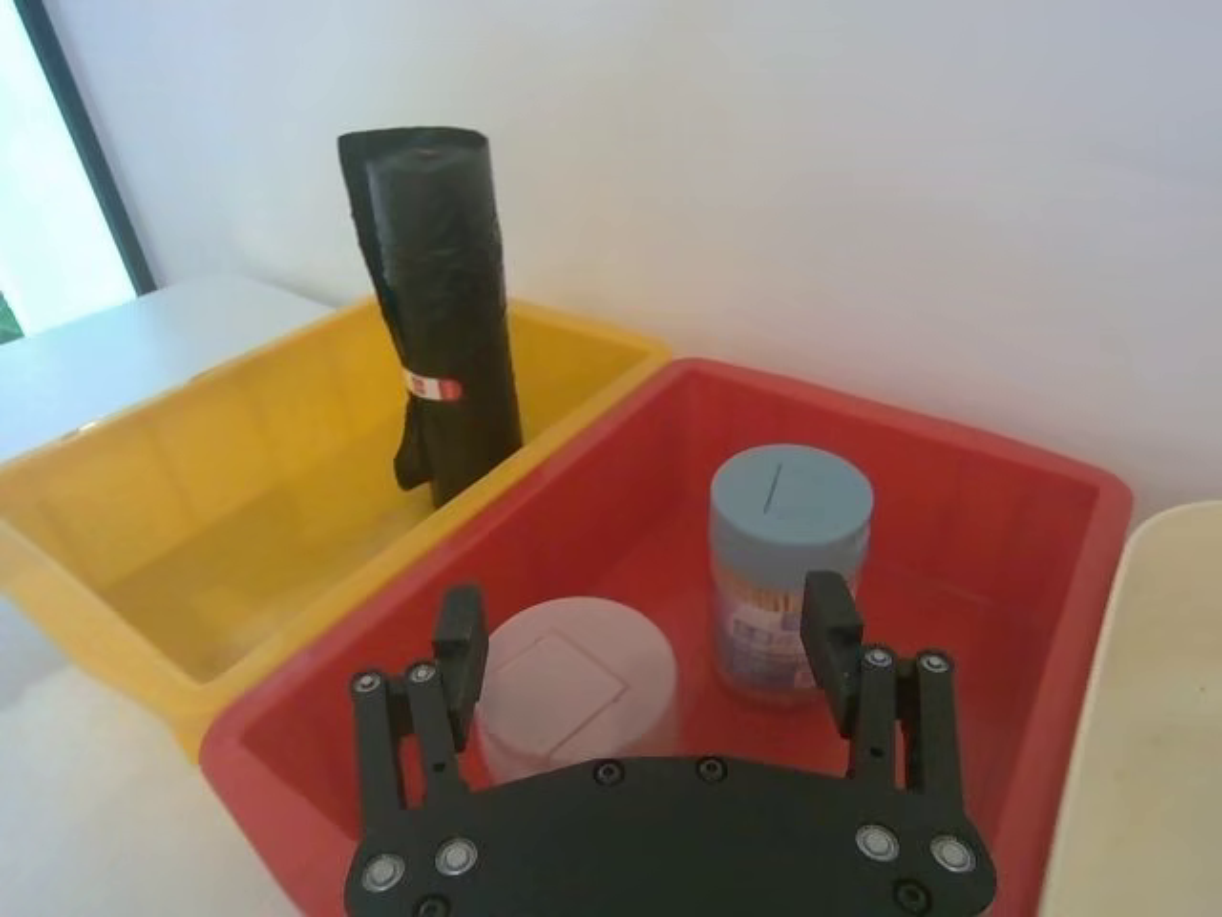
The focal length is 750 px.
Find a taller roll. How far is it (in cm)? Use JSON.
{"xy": [417, 182], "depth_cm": 26.1}
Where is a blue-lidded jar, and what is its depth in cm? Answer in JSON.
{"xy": [791, 505], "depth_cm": 22.4}
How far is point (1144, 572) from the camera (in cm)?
22.4
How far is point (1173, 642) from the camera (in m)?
0.25
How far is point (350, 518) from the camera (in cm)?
36.5
